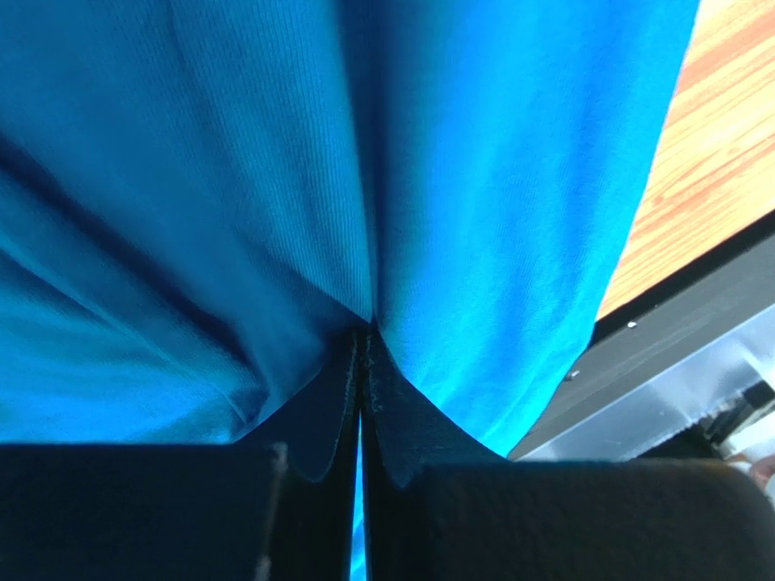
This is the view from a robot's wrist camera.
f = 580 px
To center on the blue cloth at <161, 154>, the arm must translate left.
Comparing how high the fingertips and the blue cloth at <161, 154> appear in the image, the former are lower.
